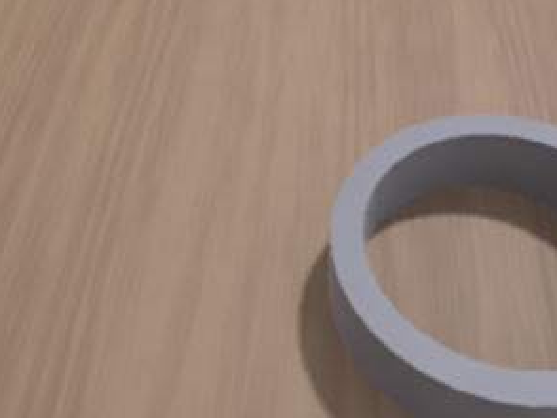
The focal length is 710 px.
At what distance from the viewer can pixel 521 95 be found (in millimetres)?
252

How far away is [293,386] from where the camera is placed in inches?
7.29

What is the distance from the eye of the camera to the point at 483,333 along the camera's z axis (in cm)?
19.3

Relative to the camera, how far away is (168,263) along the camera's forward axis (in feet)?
0.69

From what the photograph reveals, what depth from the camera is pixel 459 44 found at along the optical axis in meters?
0.27

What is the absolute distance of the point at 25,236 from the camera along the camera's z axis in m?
0.22

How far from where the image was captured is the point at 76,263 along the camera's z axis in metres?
0.21

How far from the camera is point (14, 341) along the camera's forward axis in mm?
196

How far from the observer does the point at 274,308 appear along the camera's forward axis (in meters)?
0.20

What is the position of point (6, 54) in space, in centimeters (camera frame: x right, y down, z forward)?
(-10.5, -6.0, 27.5)
